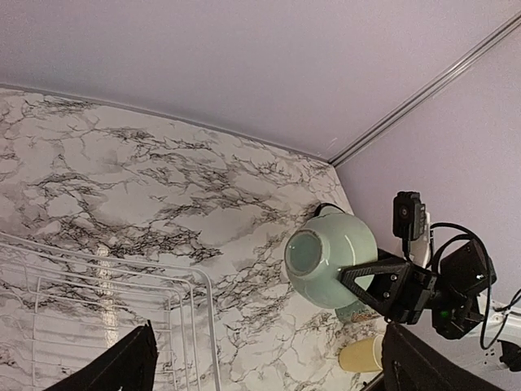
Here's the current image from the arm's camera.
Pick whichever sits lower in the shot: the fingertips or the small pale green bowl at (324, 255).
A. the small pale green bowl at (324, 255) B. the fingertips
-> B. the fingertips
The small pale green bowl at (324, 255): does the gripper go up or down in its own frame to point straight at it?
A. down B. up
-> A. down
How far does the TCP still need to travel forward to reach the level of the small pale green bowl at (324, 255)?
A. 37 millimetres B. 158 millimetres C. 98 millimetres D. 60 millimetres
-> B. 158 millimetres
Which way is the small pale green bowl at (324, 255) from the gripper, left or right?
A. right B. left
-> A. right
